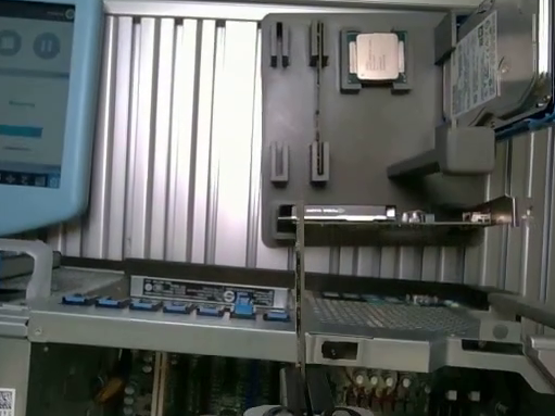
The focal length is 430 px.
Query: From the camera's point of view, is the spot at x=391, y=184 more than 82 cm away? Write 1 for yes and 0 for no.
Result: 0
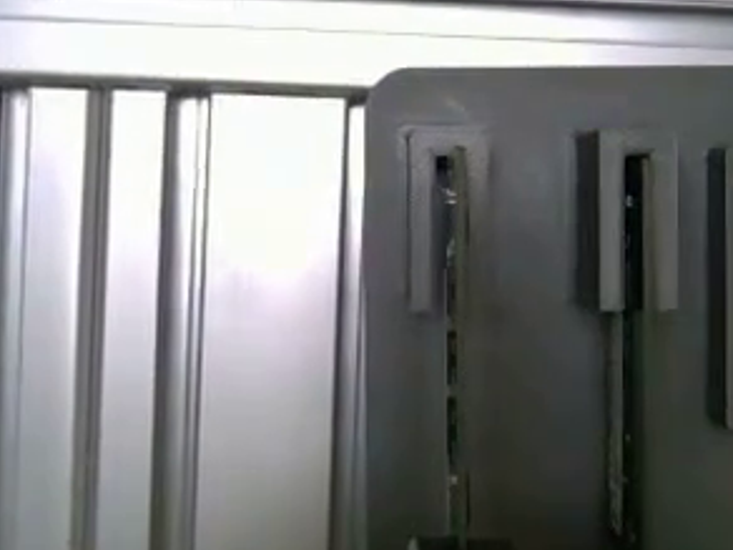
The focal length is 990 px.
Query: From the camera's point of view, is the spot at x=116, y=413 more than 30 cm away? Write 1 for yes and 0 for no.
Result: 0
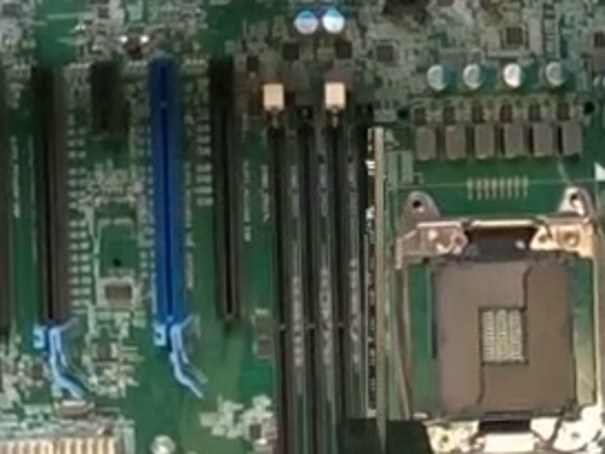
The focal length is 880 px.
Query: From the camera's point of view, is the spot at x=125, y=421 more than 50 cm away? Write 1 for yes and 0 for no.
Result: 0
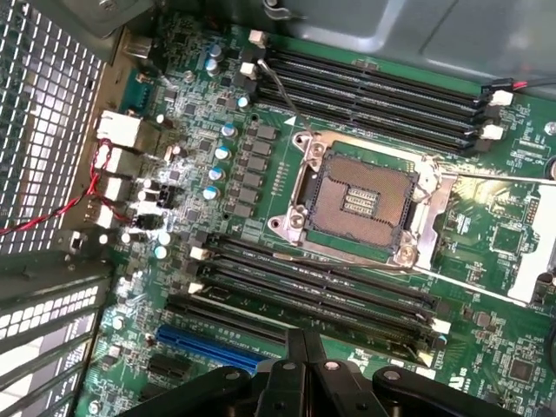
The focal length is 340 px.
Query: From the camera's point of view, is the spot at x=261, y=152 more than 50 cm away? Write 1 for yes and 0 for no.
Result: 0
